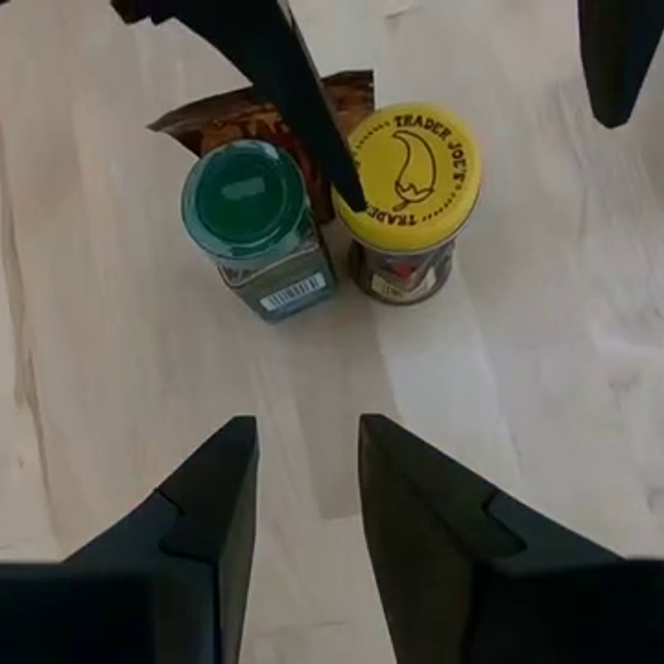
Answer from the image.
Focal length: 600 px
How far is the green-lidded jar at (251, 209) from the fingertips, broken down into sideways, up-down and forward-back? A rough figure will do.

1 centimetre left, then 2 centimetres up, then 11 centimetres forward

